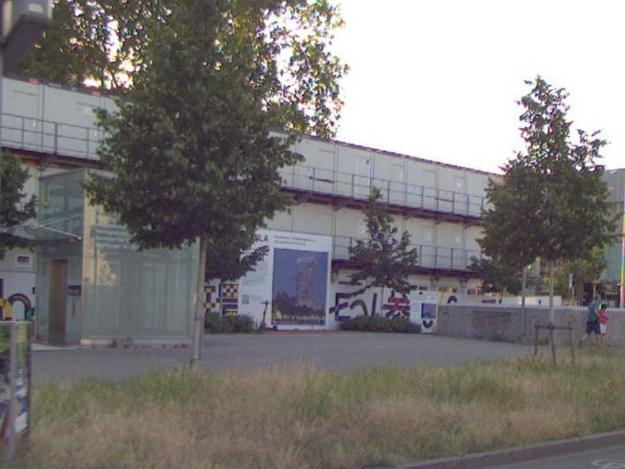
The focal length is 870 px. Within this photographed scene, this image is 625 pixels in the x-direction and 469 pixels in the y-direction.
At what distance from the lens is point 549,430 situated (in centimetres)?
963

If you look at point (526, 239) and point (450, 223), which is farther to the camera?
point (450, 223)

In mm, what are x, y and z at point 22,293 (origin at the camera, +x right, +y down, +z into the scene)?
(-9848, 1912, 29256)

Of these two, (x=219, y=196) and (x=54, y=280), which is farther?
(x=54, y=280)

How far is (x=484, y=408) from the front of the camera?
1005cm

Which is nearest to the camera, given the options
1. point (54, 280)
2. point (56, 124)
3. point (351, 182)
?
point (54, 280)

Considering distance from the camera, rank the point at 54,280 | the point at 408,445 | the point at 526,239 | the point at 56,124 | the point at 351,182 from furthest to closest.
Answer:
1. the point at 351,182
2. the point at 56,124
3. the point at 54,280
4. the point at 526,239
5. the point at 408,445

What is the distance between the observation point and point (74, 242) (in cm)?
2147

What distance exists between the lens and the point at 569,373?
51.0 feet

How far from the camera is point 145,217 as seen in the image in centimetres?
1229

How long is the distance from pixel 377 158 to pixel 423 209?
13.5 ft

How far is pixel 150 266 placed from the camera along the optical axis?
22243 millimetres

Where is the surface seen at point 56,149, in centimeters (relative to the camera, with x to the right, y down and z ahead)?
(-934, -297, 3186)

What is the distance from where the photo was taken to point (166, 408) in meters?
8.34

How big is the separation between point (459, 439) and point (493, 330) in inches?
930

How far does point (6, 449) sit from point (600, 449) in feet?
20.1

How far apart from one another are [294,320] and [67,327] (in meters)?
16.4

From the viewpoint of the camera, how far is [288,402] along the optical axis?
9.43 meters

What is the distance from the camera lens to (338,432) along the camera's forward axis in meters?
8.36

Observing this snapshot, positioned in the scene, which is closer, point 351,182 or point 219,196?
point 219,196

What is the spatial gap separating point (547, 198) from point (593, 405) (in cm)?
827

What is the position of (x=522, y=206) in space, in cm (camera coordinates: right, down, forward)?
(426, -54, 1794)

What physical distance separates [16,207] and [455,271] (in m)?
24.3
